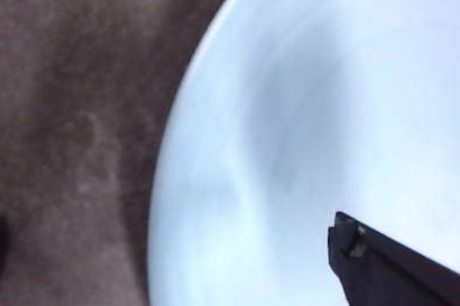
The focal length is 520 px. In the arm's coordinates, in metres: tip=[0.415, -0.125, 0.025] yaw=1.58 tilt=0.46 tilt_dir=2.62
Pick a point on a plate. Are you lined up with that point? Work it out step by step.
Plate: at (357, 81)
Where the gripper would land: (168, 232)
Error right in the image: about 0.061 m
Error up in the image: about 0.040 m
Image right, in the arm's axes = (cos(yaw), sin(yaw)) = (cos(1.58), sin(1.58)) = (-0.009, 1.000)
Image up, in the arm's axes = (-sin(yaw), cos(yaw)) = (-1.000, -0.009)
Move = error right * image right + error up * image up = 0.061 * (-0.009, 1.000) + 0.040 * (-1.000, -0.009) = (-0.041, 0.061) m
Target = tip + move = (0.415, -0.125) + (-0.041, 0.061) = (0.374, -0.064) m
Length of the move = sqrt((-0.041)^2 + 0.061^2) = 0.073 m
Lined up (within 0.02 m)? 0.073 >= 0.02, so no
